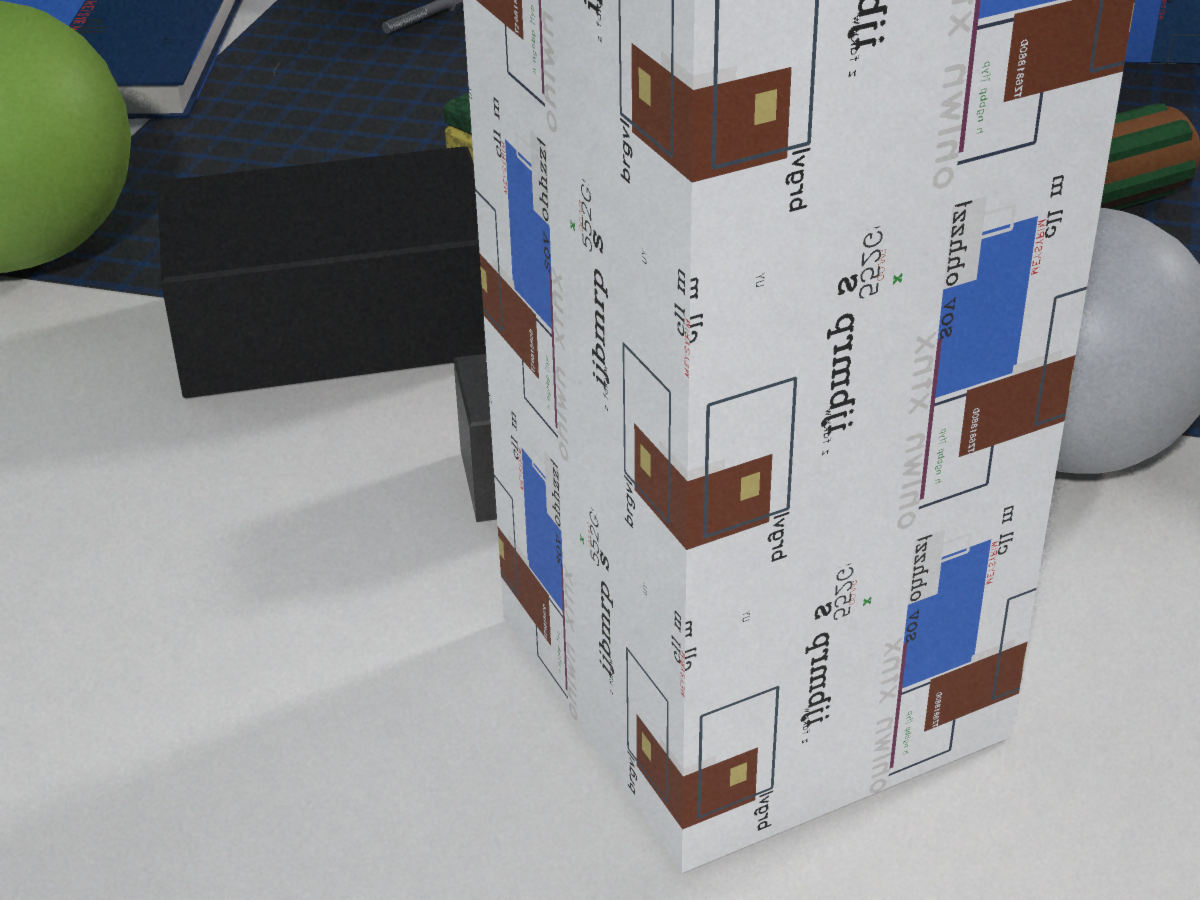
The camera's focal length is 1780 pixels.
If you stretched a string from the surface at (x=891, y=501) straight to the block at (x=321, y=270), how long would it be?
178 millimeters
Please compute the straight-line distance between the surface at (x=362, y=149) and the bolt at (x=420, y=14).
92 millimeters
How far is the surface at (x=183, y=620) from the surface at (x=393, y=215)?
116 millimeters
Is the bolt at (x=420, y=14) set back farther from the camera than the surface at (x=183, y=620)?
yes
